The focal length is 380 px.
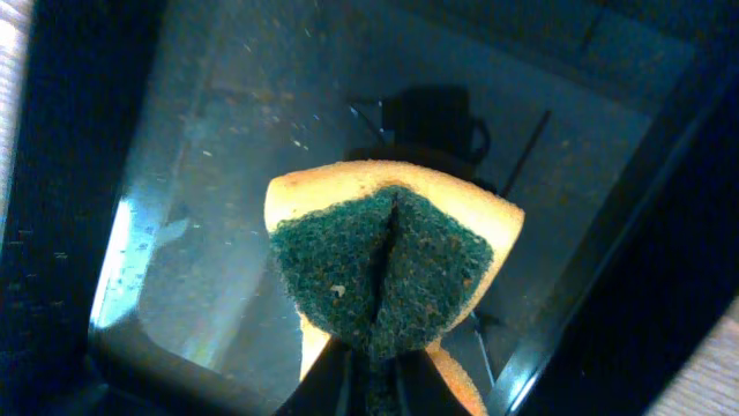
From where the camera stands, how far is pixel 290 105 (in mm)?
129

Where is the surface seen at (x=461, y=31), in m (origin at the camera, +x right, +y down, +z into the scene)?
(0.028, -0.055, 0.116)

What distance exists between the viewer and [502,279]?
0.438ft

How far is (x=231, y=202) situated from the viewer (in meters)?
0.140

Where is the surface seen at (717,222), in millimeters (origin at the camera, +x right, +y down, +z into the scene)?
(92, 4, 99)

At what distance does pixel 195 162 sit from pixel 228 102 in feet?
0.085

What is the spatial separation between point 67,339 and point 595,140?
210 mm

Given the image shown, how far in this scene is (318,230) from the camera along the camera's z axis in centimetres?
7.5

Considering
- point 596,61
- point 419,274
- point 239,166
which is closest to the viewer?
point 419,274

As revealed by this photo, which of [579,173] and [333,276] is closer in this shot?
[333,276]

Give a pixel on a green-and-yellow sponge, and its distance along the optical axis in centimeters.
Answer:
(387,260), 7.8 centimeters

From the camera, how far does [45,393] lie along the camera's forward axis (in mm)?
148

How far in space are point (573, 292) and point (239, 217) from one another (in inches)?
4.87

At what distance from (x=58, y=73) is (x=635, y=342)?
0.182 metres

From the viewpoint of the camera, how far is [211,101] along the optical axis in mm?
132

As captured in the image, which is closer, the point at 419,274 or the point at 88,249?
the point at 419,274

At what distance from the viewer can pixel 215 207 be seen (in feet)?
0.462

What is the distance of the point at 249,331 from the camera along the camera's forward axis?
0.152 m
